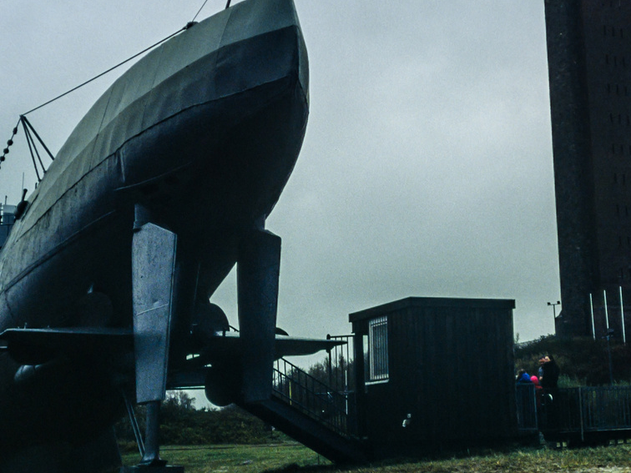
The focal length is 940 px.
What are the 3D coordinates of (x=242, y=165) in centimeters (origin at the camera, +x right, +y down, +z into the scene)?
(-104, -103, 1377)

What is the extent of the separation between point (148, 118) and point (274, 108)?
2095 mm

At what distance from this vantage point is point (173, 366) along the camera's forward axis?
52.1 feet

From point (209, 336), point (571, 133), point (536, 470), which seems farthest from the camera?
point (571, 133)

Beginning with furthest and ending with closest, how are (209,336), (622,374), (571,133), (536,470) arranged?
1. (571,133)
2. (622,374)
3. (209,336)
4. (536,470)

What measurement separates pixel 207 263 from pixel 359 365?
21.4 ft

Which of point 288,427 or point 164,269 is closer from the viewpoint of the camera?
point 164,269

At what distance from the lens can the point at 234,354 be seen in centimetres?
1619

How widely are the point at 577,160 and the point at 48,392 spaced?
172 feet

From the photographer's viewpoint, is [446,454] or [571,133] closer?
[446,454]

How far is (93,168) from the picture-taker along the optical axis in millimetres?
15264

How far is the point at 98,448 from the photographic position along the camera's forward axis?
69.3 feet

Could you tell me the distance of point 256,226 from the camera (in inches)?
606

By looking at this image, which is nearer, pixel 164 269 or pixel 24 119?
pixel 164 269

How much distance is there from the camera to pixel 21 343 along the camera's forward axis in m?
15.3

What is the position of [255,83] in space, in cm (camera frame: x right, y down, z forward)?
(-79, -208, 1281)

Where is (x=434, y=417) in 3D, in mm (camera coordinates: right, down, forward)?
(2492, 3785, 19605)

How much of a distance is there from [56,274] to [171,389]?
2.70 m

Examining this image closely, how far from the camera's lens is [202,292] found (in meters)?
16.3

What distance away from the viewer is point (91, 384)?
17.3 metres

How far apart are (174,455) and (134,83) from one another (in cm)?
2183

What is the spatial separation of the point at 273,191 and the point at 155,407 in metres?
3.64

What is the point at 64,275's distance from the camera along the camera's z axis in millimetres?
16117
